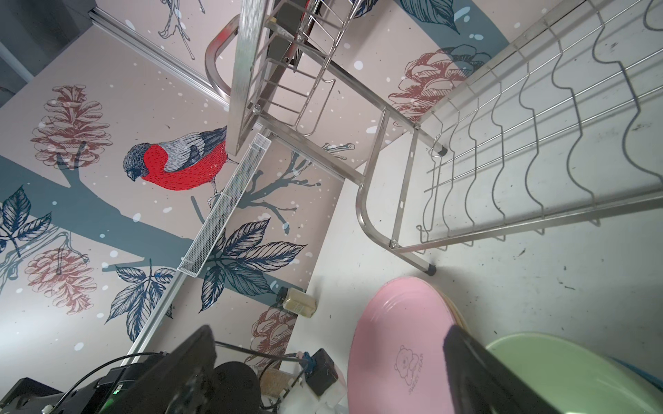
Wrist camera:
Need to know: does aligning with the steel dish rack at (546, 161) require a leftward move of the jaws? No
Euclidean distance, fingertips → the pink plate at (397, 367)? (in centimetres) 27.7cm
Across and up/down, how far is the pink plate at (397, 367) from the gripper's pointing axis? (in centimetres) 9.1cm to the right, 23.2cm down
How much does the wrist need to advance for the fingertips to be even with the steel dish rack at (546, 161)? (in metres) 0.207m
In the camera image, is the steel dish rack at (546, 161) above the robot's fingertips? Yes
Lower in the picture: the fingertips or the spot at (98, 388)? The spot at (98, 388)
